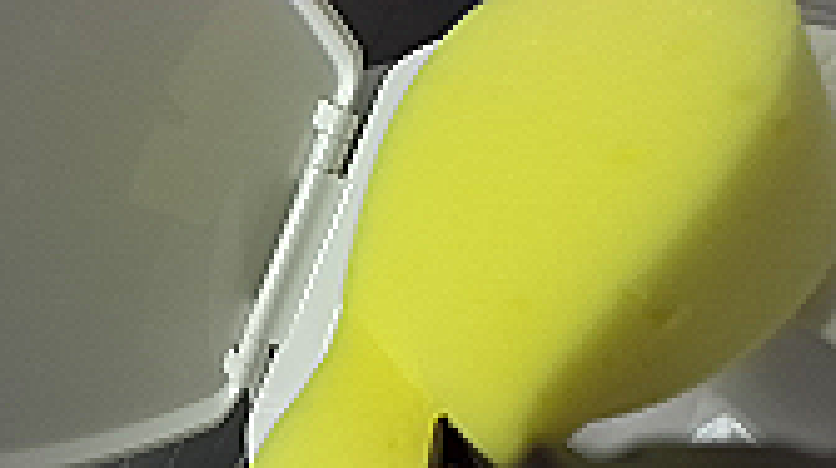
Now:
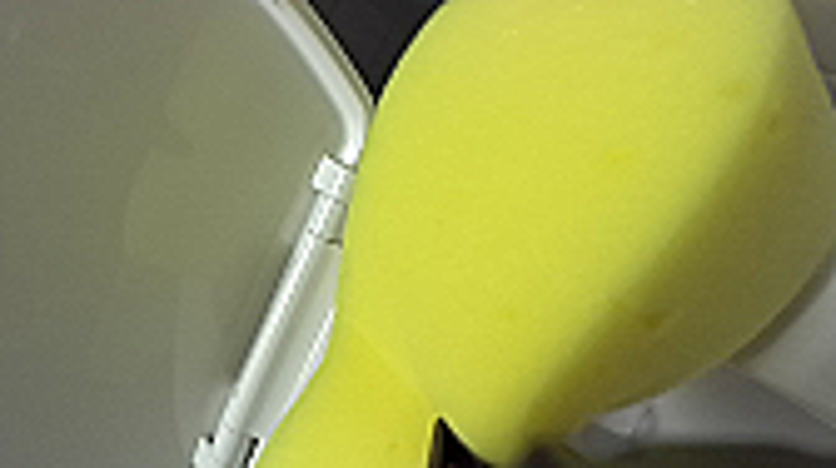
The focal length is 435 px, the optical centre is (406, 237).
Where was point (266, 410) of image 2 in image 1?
[281, 319]
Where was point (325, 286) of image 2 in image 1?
[326, 211]
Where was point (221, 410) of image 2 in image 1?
[244, 324]
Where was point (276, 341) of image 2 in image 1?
[287, 260]
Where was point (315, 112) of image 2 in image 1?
[312, 61]
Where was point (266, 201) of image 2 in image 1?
[273, 140]
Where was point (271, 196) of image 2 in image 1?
[278, 136]
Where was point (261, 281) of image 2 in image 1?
[273, 211]
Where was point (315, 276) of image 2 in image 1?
[318, 203]
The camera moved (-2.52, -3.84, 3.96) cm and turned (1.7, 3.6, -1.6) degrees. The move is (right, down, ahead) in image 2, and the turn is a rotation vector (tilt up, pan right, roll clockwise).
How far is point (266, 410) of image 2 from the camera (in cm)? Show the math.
In image 1: (281, 319)
Lens distortion: small
Without the rotation = (281, 319) rotated by (-1.7, -3.6, 1.6) degrees = (247, 330)
Parallax in y = 330 - 410 = -80 px
Pixels from centre = 330 - 237 = 93 px
Depth = (focal length * move down - pixels from centre * move ahead) / parallax = (435 * (-3.84) - 93 * 3.96) / (-80) = (-1670.4 - 368.28) / (-80) = -2038.68 / (-80) = 25.5 cm
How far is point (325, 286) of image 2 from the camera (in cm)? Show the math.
In image 1: (326, 211)
Lens distortion: small
Without the rotation = (326, 211) rotated by (-1.7, -3.6, 1.6) degrees = (298, 221)
Parallax in y = 221 - 286 = -65 px
Pixels from centre = 221 - 237 = -16 px
Depth = (focal length * move down - pixels from centre * move ahead) / parallax = (435 * (-3.84) - (-16) * 3.96) / (-65) = (-1670.4 - (-63.36)) / (-65) = -1607.04 / (-65) = 24.7 cm
